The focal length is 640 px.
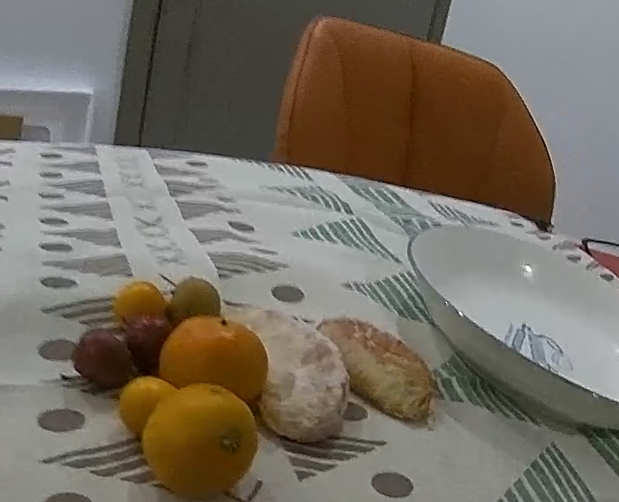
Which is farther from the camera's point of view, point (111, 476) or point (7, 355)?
point (7, 355)

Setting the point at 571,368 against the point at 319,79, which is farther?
the point at 319,79

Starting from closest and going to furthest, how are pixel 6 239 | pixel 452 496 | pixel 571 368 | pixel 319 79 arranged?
pixel 452 496, pixel 6 239, pixel 571 368, pixel 319 79

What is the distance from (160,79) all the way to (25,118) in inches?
14.85

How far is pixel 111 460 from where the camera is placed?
20.8 centimetres

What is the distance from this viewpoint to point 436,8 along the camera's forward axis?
5.880 ft

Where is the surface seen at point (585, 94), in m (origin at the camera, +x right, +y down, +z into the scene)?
(0.608, -0.363, 1.275)

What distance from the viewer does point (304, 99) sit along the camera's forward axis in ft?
2.522

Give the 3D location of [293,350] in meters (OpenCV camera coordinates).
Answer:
(-0.007, 0.044, 0.279)

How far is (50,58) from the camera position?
154.4cm

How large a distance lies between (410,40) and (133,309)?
79.2 centimetres

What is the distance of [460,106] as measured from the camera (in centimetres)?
93.1

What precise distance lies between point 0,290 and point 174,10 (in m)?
1.491

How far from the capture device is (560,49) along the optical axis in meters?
1.353

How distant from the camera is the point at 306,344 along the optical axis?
0.928 ft

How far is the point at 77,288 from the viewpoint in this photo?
29.4 centimetres

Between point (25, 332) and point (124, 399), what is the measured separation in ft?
0.244

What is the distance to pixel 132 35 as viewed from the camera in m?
1.581

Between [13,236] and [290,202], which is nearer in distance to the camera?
[13,236]

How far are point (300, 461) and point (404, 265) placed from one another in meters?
0.225

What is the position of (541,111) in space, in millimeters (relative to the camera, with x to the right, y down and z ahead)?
(552, -348, 1412)

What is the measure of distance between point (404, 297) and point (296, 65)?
18.85 inches

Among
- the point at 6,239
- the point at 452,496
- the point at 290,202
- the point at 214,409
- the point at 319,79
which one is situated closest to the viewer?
the point at 214,409
